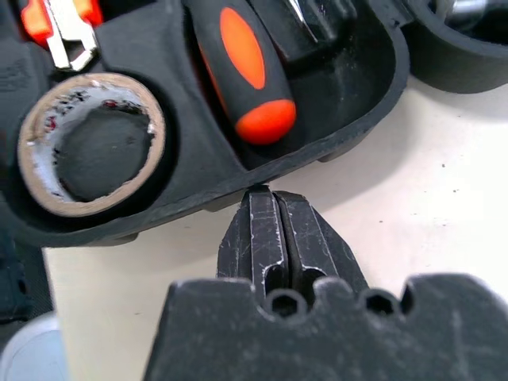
Prompt: What's the small grey tape roll at (66, 105)'s width?
A) 5.2 cm
B) 3.1 cm
Response: A) 5.2 cm

Prompt: How far would I have to move to get from the small grey tape roll at (66, 105) to the small all-orange screwdriver at (244, 67) in a straight line?
A) 6.7 cm
B) 13.9 cm
C) 9.7 cm
D) 4.6 cm
Response: A) 6.7 cm

Prompt: How far back from the lens is the small grey tape roll at (66, 105)?
A) 5.9 cm
B) 11.4 cm
C) 22.1 cm
D) 42.9 cm
Response: B) 11.4 cm

